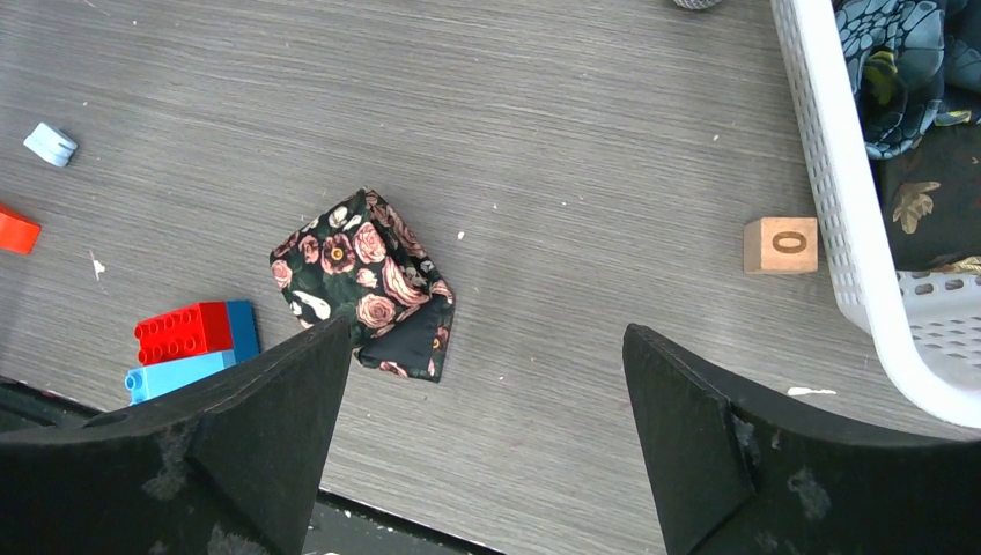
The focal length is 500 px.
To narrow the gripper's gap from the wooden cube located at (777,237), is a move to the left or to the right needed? right
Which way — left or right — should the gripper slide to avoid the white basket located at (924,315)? left
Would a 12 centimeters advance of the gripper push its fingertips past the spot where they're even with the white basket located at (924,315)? Yes
